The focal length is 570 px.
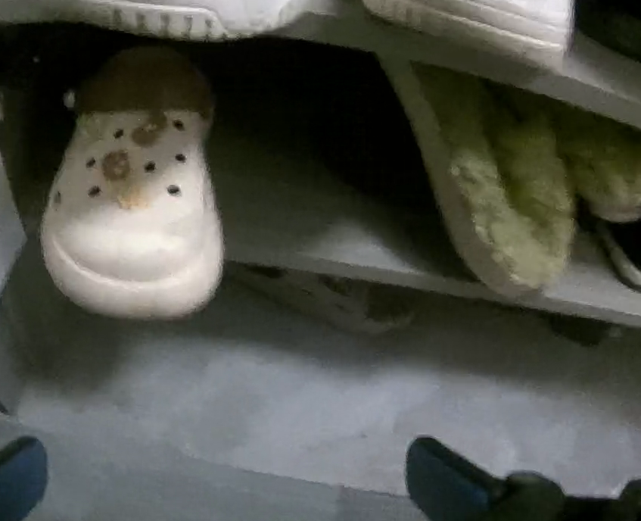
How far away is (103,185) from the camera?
0.306 metres

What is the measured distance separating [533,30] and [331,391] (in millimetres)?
414

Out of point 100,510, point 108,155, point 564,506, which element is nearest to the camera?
point 564,506

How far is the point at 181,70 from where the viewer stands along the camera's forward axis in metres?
0.347

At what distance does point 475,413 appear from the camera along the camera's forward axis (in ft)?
1.831

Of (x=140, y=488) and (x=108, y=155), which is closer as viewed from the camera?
(x=108, y=155)

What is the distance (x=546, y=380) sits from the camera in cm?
60.3

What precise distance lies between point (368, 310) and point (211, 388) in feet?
0.592

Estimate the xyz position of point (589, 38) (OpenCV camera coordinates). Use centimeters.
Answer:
(17.5, -14.2, 30.9)

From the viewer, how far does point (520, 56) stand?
0.207 metres

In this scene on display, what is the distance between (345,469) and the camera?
49.1 centimetres

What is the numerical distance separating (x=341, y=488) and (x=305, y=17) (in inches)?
15.31

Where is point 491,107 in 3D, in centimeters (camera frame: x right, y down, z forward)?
(11.5, -10.2, 35.2)

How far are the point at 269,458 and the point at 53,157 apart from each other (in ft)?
1.042

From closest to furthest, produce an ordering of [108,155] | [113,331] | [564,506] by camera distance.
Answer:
[564,506]
[108,155]
[113,331]

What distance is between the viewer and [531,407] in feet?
1.892

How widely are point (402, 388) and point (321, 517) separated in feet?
0.540

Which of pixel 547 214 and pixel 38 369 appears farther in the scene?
pixel 38 369

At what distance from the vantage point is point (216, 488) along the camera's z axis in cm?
45.1

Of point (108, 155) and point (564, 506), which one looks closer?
point (564, 506)

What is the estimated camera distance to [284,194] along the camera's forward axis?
418 millimetres

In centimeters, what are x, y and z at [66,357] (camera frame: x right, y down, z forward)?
(-24.8, 9.3, 50.5)

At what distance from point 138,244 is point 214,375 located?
258 mm
